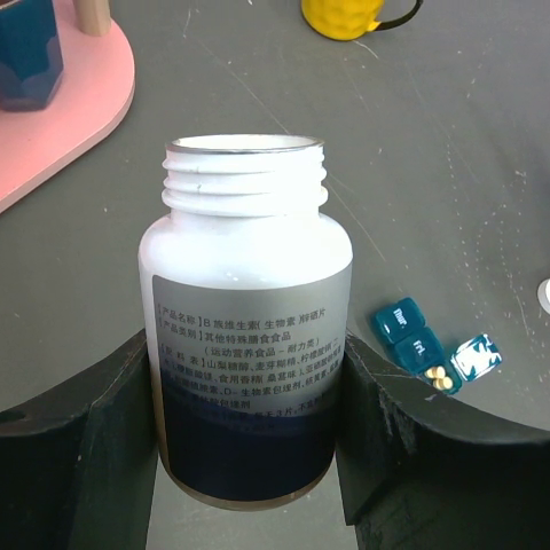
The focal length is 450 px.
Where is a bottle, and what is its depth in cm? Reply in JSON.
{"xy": [244, 268], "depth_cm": 9.2}
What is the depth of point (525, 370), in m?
0.408
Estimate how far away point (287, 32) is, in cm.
48.5
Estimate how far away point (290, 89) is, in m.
0.461
